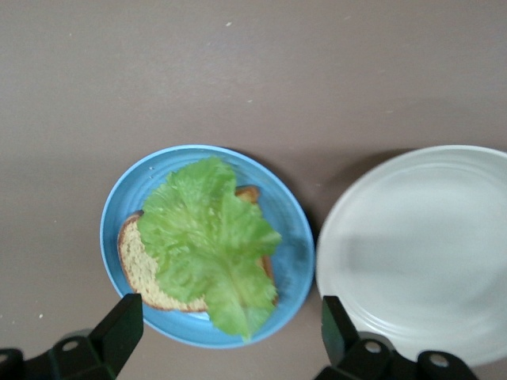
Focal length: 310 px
1. Which side should I shove the beige plate near <420, 245> from, left or right, so it slides out of the frame across the closer side edge?
left
2. Would panning the wrist camera slightly left bring the beige plate near <420, 245> nearer the image centre?
no
